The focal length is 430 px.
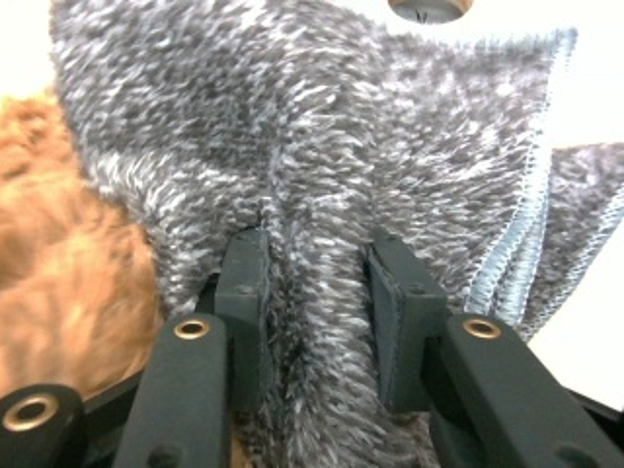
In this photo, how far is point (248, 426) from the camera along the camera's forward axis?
91 mm

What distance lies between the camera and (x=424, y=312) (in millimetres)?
77

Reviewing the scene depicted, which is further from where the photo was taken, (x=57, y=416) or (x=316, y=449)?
(x=316, y=449)

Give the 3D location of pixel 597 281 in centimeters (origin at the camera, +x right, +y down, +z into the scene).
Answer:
(11.8, 2.0, 18.7)

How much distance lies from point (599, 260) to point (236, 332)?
0.584 ft

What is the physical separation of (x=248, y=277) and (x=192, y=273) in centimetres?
2.4

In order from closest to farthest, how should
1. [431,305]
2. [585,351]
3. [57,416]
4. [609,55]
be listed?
[57,416] → [431,305] → [585,351] → [609,55]

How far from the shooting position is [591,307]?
18.3 cm

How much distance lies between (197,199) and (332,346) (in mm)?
47

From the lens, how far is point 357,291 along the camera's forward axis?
92 mm

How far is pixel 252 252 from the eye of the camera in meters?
0.09

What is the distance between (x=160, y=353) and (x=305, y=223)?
43mm

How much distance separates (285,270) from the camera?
9.5cm

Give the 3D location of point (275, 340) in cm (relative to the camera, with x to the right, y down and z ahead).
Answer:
(-0.8, 2.4, 9.5)

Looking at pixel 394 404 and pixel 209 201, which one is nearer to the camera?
pixel 394 404

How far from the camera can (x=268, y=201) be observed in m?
0.10

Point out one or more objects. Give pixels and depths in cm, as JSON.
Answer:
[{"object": "grey cloth", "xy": [330, 195], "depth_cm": 9.5}]

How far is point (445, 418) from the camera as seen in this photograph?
7.3 centimetres
